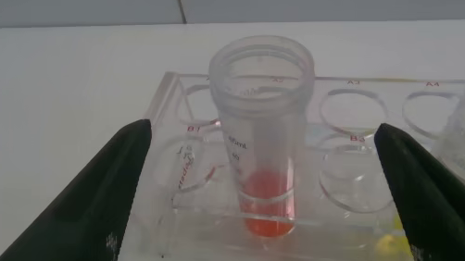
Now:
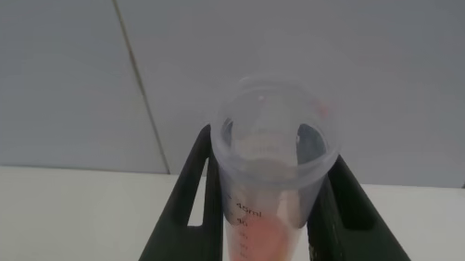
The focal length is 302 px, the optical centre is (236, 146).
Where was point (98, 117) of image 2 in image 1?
out of view
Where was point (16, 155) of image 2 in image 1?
out of view
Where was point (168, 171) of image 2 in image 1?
[184, 21]
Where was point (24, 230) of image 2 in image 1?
[8, 86]
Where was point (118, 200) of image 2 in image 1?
[121, 53]
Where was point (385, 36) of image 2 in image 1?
out of view
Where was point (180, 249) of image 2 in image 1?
on the gripper
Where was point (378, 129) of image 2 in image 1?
out of view
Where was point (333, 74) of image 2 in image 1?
out of view
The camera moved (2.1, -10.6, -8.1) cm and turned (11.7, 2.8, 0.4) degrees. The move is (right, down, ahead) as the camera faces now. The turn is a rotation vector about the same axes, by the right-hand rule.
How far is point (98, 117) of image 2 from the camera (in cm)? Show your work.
Match in image 1: out of view, so can't triangulate
Depth by eye ≈ 38.8 cm
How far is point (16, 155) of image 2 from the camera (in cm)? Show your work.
Match in image 1: out of view, so can't triangulate
Depth by eye ≈ 46.0 cm
